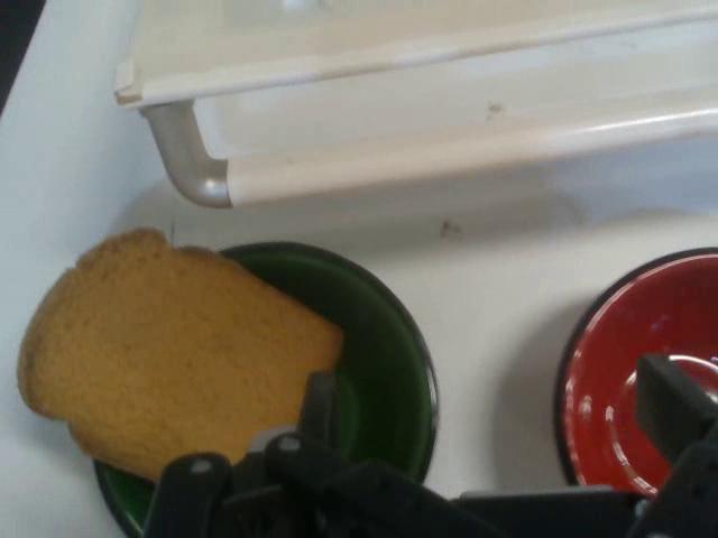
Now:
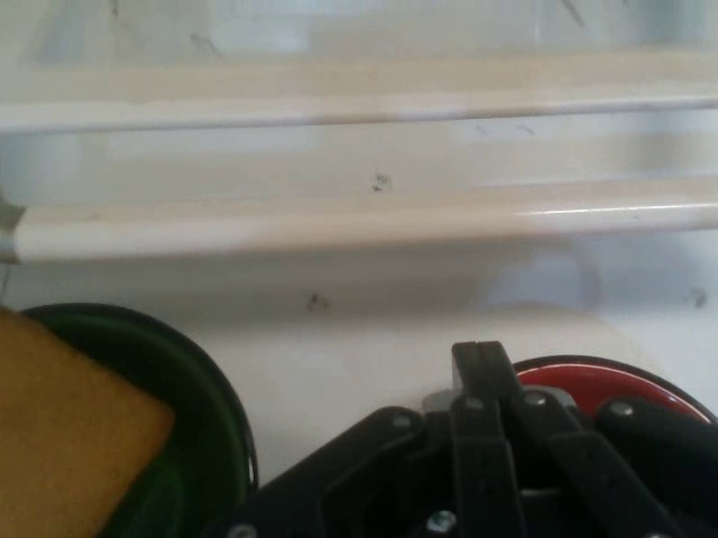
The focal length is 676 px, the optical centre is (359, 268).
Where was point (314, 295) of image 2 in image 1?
[446, 222]
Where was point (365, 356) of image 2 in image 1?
[498, 273]
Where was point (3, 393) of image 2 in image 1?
[212, 323]
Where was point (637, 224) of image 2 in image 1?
out of view
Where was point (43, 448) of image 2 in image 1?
[246, 367]
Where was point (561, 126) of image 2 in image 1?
[663, 38]
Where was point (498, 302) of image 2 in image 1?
[619, 212]
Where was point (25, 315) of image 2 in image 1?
[222, 255]
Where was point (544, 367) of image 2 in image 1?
[681, 262]
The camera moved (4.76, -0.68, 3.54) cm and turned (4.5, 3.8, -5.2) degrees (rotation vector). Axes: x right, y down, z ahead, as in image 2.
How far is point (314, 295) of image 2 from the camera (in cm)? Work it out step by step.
In image 1: (446, 222)
Lens distortion: small
Without the rotation = (446, 222) rotated by (-4.5, -3.8, 5.2) degrees = (402, 281)
Parallax in x = 402 − 314 = 88 px
Pixels from centre = 402 − 359 = 43 px
Depth = (focal length × move right − pixels from centre × move ahead) ÷ parallax = (676 × 4.76 − 43 × 3.54) ÷ 88 = (3217.76 − 152.22) ÷ 88 = 3065.54 ÷ 88 = 34.8 cm
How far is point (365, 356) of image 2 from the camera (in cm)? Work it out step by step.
In image 1: (498, 273)
Lens distortion: small
Without the rotation = (498, 273) rotated by (-4.5, -3.8, 5.2) degrees = (449, 336)
Parallax in x = 449 − 365 = 84 px
Pixels from centre = 449 − 359 = 90 px
Depth = (focal length × move right − pixels from centre × move ahead) ÷ parallax = (676 × 4.76 − 90 × 3.54) ÷ 84 = (3217.76 − 318.6) ÷ 84 = 2899.16 ÷ 84 = 34.5 cm
